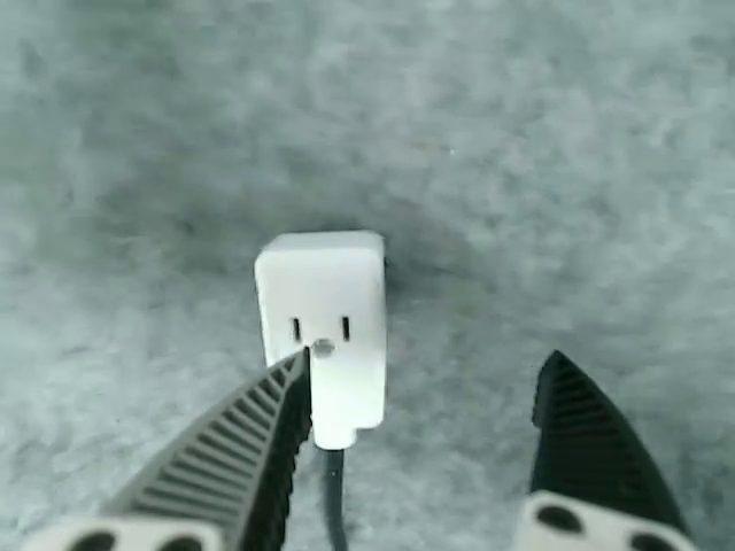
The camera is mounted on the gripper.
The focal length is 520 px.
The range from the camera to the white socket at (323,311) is 12.8 cm.
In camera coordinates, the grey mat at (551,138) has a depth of 12.5 cm.
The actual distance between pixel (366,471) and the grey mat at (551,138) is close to 11.6 cm.
